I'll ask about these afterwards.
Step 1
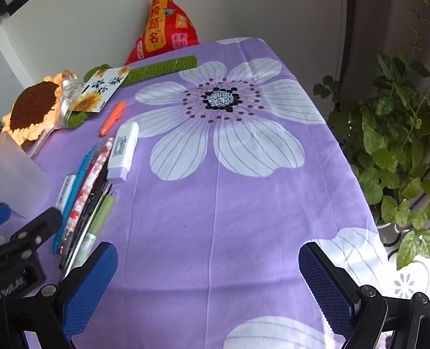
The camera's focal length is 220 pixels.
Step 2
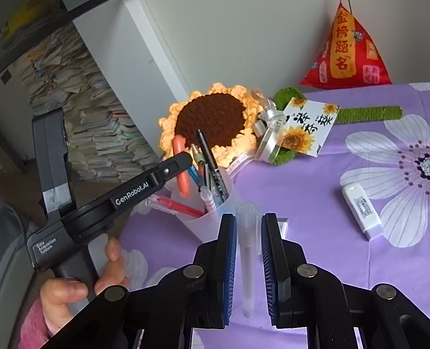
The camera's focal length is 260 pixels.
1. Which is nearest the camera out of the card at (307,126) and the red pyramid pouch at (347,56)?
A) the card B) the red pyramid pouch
A)
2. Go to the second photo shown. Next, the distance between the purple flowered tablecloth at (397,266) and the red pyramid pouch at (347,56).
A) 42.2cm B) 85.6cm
A)
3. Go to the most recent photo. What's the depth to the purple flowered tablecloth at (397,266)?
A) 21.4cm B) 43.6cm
A)
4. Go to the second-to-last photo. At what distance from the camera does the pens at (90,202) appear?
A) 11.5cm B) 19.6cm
B)
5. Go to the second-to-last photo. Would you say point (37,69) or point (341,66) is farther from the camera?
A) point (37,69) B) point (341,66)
B)
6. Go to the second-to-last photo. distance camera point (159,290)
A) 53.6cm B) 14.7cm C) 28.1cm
B)
